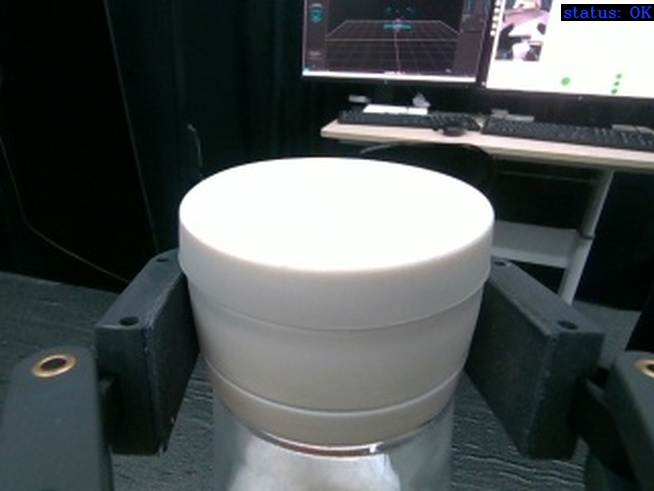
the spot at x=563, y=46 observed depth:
1.58 metres
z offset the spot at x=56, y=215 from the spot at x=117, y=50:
0.19 metres
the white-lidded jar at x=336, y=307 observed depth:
0.06 metres
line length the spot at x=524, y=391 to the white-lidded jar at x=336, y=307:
0.04 metres
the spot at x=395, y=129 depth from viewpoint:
1.52 metres
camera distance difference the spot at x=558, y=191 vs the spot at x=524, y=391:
1.68 metres
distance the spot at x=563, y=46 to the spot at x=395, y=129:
0.65 metres
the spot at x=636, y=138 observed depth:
1.48 metres
